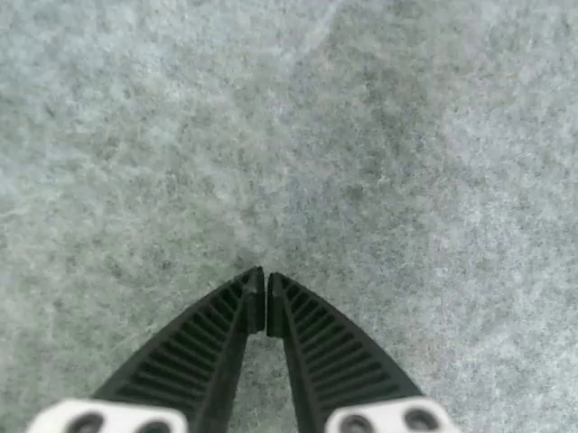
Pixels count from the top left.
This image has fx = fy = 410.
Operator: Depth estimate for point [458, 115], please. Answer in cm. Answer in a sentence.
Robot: Point [458, 115] has a depth from the camera of 14.9 cm.
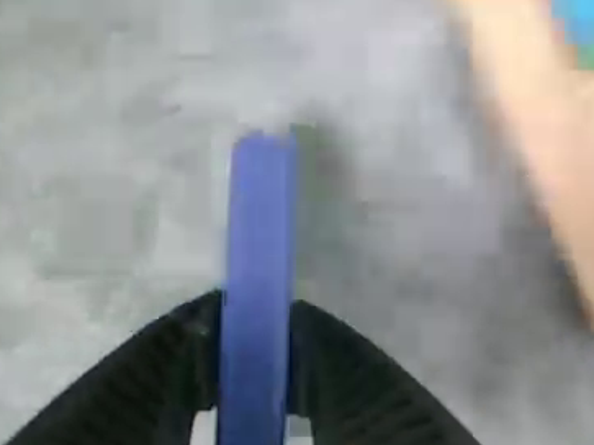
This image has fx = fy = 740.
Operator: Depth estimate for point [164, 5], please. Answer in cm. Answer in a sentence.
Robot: Point [164, 5] has a depth from the camera of 10.5 cm.
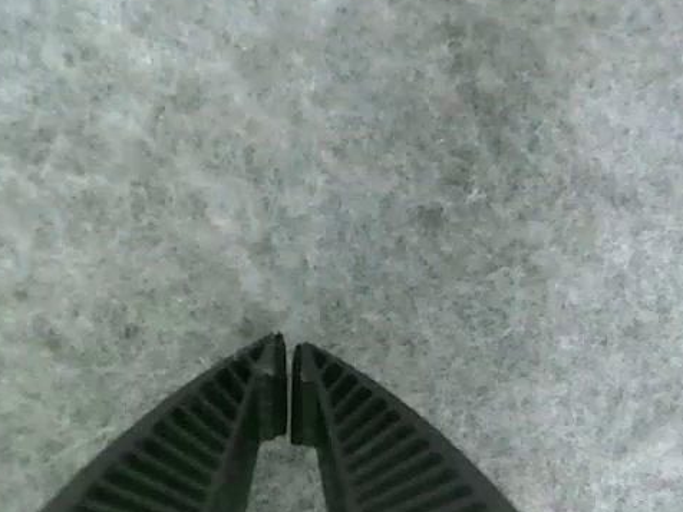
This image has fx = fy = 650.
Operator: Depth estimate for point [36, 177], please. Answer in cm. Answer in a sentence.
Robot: Point [36, 177] has a depth from the camera of 11.9 cm.
